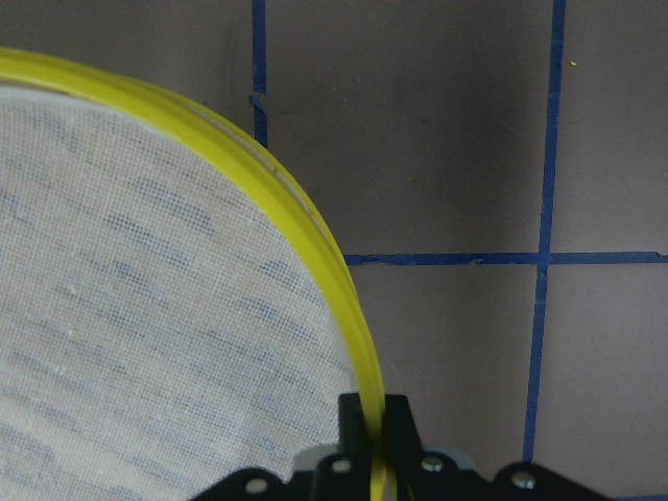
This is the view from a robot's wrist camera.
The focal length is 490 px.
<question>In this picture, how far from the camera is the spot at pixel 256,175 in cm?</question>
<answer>12.8 cm</answer>
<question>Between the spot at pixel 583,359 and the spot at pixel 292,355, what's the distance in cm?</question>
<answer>36.1 cm</answer>
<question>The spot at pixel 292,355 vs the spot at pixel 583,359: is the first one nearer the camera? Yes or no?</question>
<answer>yes</answer>
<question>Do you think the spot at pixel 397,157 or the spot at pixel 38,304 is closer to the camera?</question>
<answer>the spot at pixel 38,304</answer>
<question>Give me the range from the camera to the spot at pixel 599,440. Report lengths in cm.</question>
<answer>44.8 cm</answer>
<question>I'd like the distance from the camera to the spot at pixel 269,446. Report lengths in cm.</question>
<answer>17.8 cm</answer>
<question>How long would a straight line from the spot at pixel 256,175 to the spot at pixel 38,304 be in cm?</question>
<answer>9.8 cm</answer>
